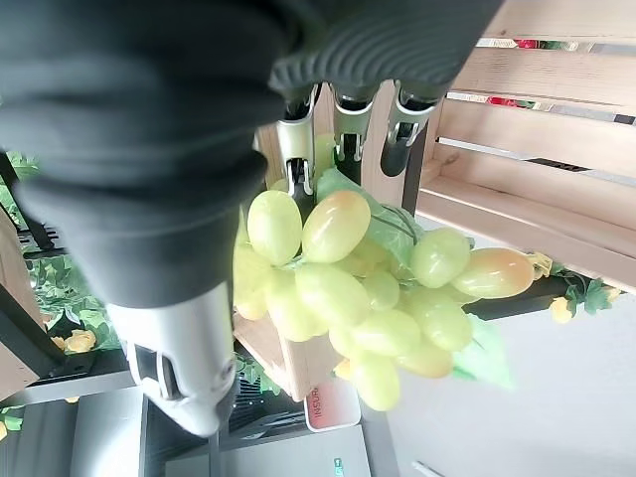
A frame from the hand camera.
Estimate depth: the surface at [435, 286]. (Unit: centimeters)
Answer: It's 12.9 cm away.
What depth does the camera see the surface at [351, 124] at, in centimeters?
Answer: 14.8 cm or so.
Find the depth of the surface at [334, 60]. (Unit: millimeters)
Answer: The depth is 71 mm.
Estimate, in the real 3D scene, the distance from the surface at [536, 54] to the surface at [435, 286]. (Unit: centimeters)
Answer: That's roughly 48.2 cm.
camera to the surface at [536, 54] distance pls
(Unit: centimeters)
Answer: About 42.1 cm.
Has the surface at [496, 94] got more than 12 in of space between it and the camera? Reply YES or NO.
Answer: YES.
